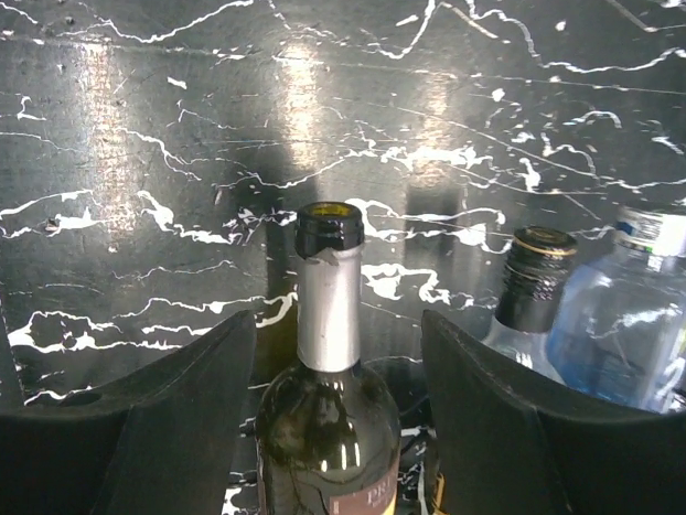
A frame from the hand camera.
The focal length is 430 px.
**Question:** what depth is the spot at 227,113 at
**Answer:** 20.6 cm

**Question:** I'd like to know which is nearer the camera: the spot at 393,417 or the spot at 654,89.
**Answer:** The spot at 393,417

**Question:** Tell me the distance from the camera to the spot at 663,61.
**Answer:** 25.7 cm

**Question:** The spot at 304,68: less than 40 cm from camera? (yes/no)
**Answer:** Yes

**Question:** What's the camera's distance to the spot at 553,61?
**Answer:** 23.9 cm

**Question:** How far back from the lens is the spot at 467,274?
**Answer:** 27.1 cm

